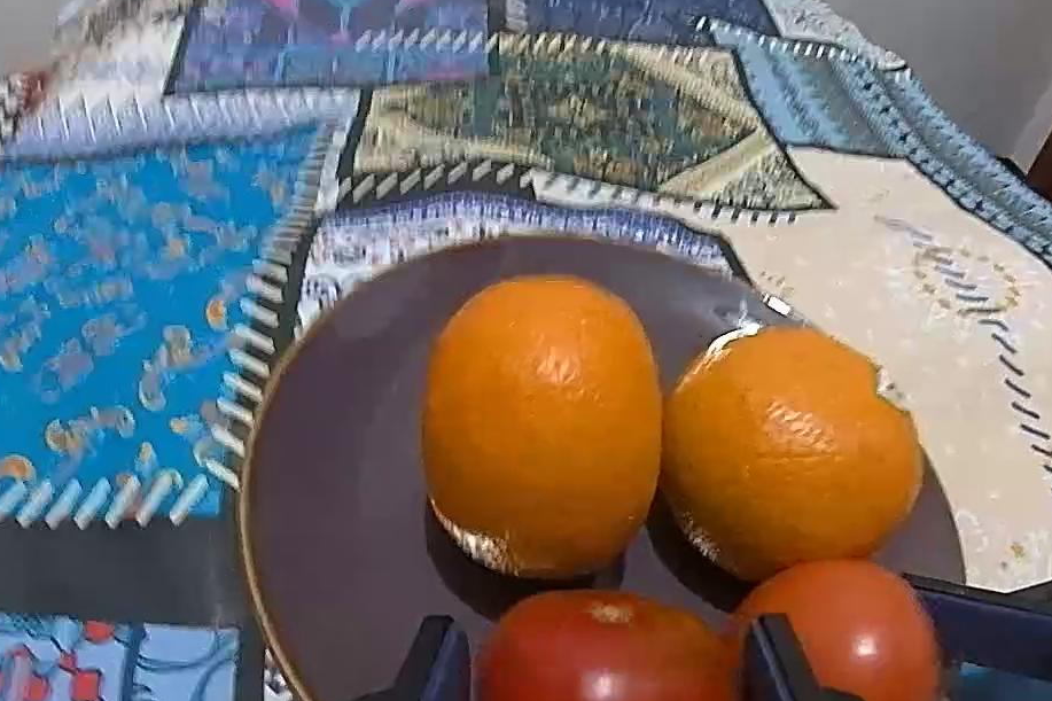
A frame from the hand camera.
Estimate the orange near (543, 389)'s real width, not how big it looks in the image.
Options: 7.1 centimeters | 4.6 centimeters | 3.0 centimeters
4.6 centimeters
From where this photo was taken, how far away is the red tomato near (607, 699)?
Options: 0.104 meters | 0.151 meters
0.104 meters
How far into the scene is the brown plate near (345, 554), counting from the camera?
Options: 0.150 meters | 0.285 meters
0.150 meters
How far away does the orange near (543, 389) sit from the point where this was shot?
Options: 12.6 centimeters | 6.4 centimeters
12.6 centimeters
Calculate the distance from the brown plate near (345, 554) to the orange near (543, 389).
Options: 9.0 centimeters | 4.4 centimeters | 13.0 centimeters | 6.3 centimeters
6.3 centimeters
